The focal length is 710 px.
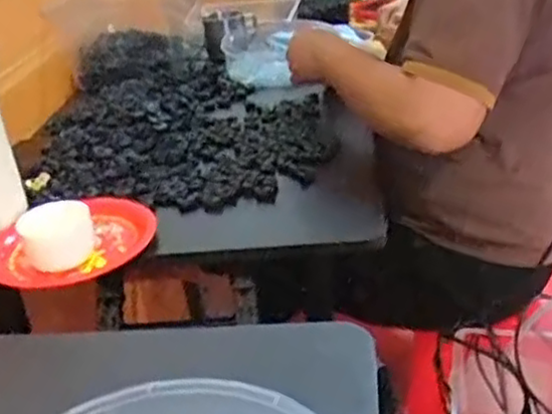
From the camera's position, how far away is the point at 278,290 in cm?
101.7

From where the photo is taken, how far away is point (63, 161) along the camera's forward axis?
90.8 centimetres

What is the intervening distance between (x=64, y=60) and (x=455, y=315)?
751mm

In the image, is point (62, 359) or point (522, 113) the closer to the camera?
point (62, 359)

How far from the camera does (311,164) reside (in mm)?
911

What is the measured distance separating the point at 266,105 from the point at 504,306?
459mm

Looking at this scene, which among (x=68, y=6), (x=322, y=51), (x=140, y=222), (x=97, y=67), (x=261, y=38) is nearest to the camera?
(x=140, y=222)

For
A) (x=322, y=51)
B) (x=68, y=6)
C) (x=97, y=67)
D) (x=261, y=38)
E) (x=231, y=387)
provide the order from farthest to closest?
1. (x=68, y=6)
2. (x=261, y=38)
3. (x=97, y=67)
4. (x=322, y=51)
5. (x=231, y=387)

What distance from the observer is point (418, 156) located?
0.892 metres

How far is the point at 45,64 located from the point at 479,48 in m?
0.692

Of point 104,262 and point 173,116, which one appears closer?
point 104,262

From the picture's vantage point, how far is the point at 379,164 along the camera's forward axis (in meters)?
0.919

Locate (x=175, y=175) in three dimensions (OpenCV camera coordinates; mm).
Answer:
(-122, -39, 874)

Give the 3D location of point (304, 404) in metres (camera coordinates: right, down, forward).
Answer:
(0.018, 0.127, 0.461)

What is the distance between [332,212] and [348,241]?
0.282 feet

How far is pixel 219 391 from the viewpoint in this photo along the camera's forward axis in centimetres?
47.8

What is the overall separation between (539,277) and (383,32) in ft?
3.640

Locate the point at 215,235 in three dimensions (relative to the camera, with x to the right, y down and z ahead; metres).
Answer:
(-0.067, 0.032, 0.803)

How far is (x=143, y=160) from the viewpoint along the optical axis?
35.32 inches

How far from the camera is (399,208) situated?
3.126 feet

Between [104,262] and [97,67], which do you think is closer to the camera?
[104,262]

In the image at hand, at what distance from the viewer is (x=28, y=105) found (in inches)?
46.85

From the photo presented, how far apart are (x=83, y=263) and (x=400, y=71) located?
41.2 cm
